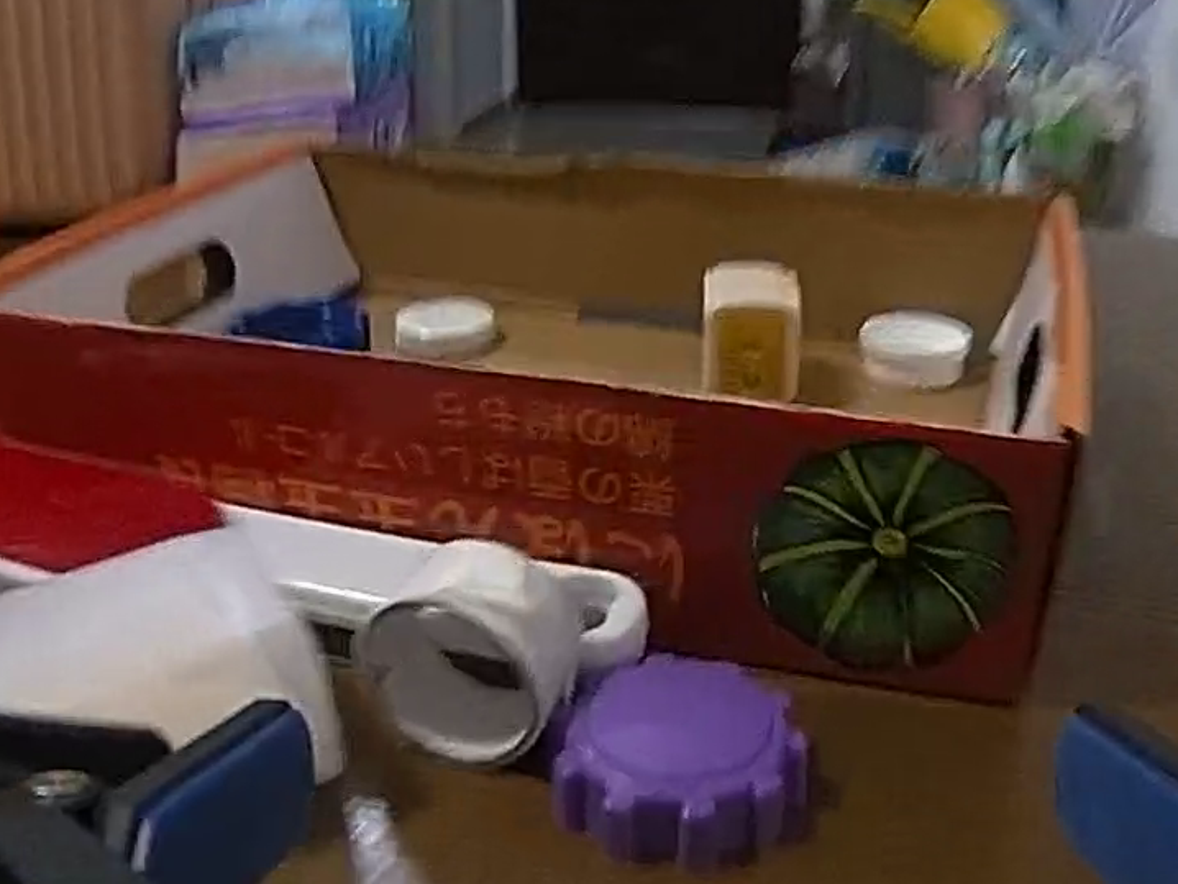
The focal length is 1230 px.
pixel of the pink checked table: pink checked table not visible
purple cap (x, y): (x=680, y=763)
